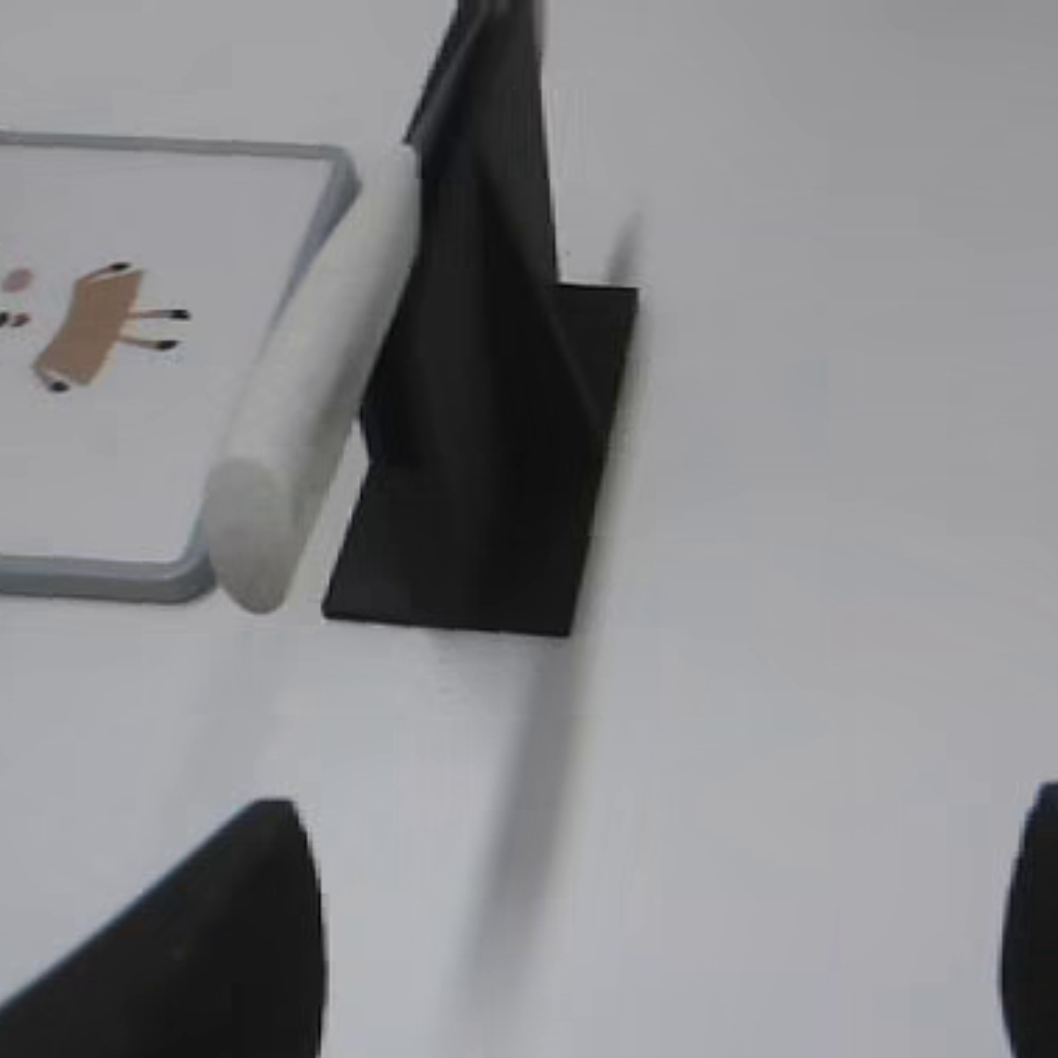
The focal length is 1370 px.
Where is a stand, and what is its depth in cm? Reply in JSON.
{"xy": [484, 364], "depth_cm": 40.8}
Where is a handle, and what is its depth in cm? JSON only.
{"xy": [305, 395], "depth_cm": 28.4}
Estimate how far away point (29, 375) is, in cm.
48.8
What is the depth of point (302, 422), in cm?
28.1
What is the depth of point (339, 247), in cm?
31.6
